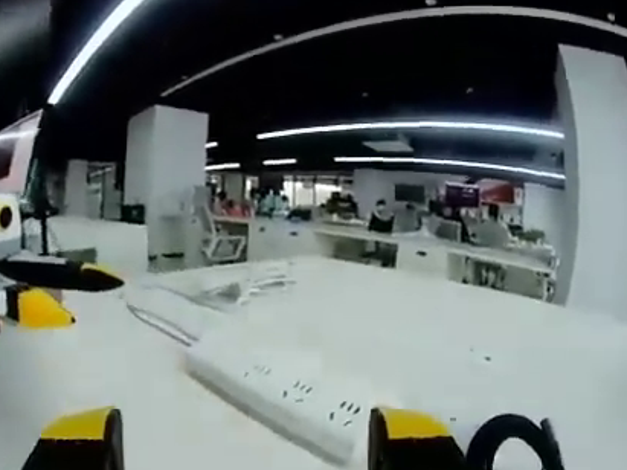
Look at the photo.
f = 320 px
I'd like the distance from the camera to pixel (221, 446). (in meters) 0.20 m.
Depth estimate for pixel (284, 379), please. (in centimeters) 26 cm.
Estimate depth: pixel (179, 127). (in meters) 4.67 m.
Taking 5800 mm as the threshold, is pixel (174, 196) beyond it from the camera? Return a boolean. False
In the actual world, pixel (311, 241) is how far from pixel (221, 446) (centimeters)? 271 cm.
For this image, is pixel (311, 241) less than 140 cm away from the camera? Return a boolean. False
